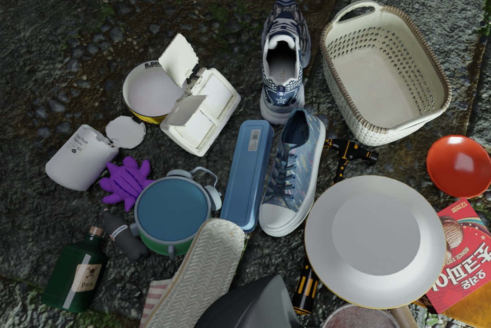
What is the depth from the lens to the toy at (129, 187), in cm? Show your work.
Edges: (127, 156), (127, 212)
Real span across the view ≈ 9.6 cm
Span in the image = 212 − 156 = 56 px
Focal length ≈ 420 px
Depth = focal length × real span / span in the image = 420 × 9.6 / 56 = 72.0 cm
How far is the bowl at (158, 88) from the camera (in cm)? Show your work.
Edges: (166, 72), (132, 113)
Real span across the view ≈ 9.8 cm
Span in the image = √((166 − 132)² + (113 − 72)²) = 53 px
Depth = focal length × real span / span in the image = 420 × 9.8 / 53 = 77.7 cm
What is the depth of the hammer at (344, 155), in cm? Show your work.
Edges: (363, 148), (294, 310)
Real span across the view ≈ 30.7 cm
Span in the image = √((363 − 294)² + (310 − 148)²) = 176 px
Depth = focal length × real span / span in the image = 420 × 30.7 / 176 = 73.3 cm
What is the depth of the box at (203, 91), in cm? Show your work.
Edges: (159, 57), (226, 124)
Real span across the view ≈ 16.0 cm
Span in the image = √((226 − 159)² + (124 − 57)²) = 95 px
Depth = focal length × real span / span in the image = 420 × 16.0 / 95 = 70.7 cm
